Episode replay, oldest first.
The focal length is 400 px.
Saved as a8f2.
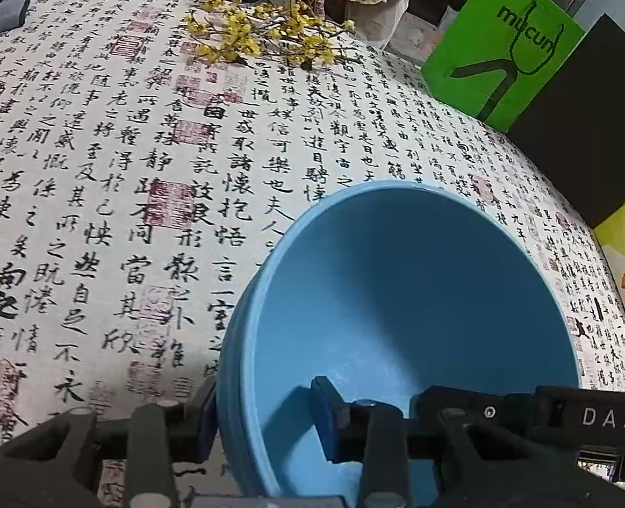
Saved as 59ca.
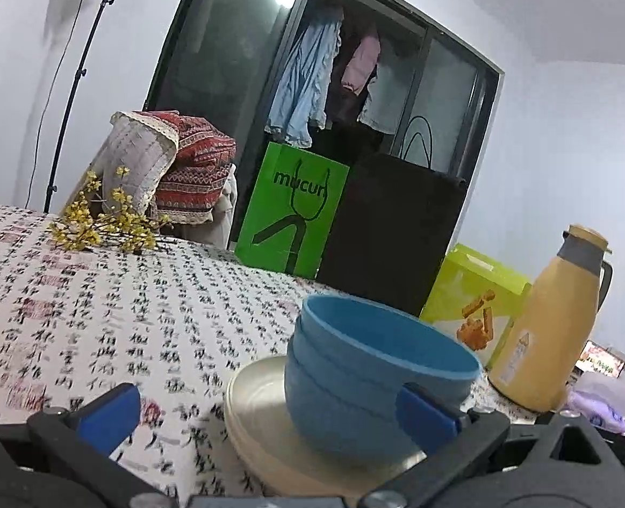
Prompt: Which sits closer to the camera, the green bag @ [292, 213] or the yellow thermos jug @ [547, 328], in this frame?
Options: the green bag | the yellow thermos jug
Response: the yellow thermos jug

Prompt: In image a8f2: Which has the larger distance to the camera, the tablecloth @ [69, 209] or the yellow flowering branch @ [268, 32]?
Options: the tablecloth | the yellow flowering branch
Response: the yellow flowering branch

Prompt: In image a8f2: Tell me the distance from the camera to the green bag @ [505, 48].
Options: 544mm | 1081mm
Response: 544mm

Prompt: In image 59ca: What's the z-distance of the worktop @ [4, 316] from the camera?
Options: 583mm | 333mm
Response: 333mm

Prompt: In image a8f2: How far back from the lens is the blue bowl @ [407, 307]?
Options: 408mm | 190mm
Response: 190mm

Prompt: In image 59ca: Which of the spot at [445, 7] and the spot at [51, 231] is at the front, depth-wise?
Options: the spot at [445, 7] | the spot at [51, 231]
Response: the spot at [51, 231]

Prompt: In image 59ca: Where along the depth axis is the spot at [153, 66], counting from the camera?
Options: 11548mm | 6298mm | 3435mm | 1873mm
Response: 1873mm

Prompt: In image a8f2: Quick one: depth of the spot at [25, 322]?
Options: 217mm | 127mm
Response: 217mm

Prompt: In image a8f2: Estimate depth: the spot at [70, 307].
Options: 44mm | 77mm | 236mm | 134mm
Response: 236mm

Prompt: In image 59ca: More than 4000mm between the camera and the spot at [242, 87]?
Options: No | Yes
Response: No

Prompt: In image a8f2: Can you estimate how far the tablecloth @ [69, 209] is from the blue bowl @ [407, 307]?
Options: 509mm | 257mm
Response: 257mm

